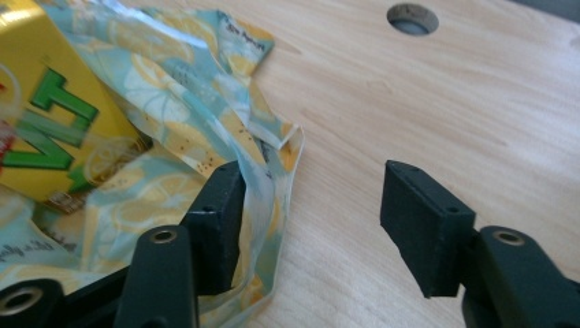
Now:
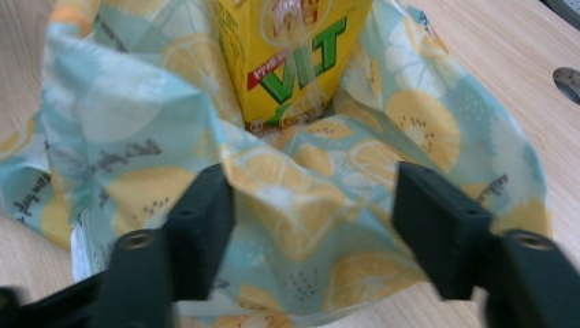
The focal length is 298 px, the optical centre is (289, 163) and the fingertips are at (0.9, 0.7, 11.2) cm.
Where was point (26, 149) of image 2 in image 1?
out of view
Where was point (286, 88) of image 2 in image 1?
[55, 155]
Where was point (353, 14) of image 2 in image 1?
[55, 62]
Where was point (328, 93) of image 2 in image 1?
[129, 134]
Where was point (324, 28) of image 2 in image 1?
[31, 88]
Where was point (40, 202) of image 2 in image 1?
out of view
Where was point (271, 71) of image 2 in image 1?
[8, 151]
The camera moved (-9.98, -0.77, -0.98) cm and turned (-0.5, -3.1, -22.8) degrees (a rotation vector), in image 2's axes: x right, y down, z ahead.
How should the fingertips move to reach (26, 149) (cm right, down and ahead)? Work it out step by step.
Match in image 1: out of view, so can't triangulate
Depth ≈ 16.3 cm
Right of the camera = (x - centre x) · depth / focal length = (26 - 289) · 16.3 / 298 = -14.4 cm
Down from the camera = (y - centre y) · depth / focal length = (149 - 163) · 16.3 / 298 = -0.8 cm
From the fingertips = (right, down, depth) - fingertips = (-14.4, -0.8, 16.3) - (0.9, 0.7, 11.2) = (-15.3, -1.5, 5.1) cm
Would the fingertips close on that exact spot? no
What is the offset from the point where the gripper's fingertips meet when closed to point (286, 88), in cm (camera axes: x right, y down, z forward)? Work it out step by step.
Match in image 1: (55, 155)
Lens distortion: small
With the camera's turn undone = (55, 155) rotated by (0.5, 3.1, 22.8) degrees = (100, 69)
Parallax in x = 100 - 286 = -186 px
Pixels from centre = 100 - 289 = -189 px
Depth = (focal length · move right - pixels from centre · move ahead) / parallax = (298 · (-9.98) - (-189) · (-0.98)) / (-186) = (-2974.04 - 185.22) / (-186) = -3159.26 / (-186) = 17.0 cm
Right of the camera = (x - centre x) · depth / focal length = (286 - 289) · 17.0 / 298 = -0.2 cm
Down from the camera = (y - centre y) · depth / focal length = (88 - 163) · 17.0 / 298 = -4.3 cm
From the fingertips = (right, down, depth) - fingertips = (-0.2, -4.3, 17.0) - (0.9, 0.7, 11.2) = (-1.1, -5.0, 5.8) cm
Would the fingertips close on that exact spot? no
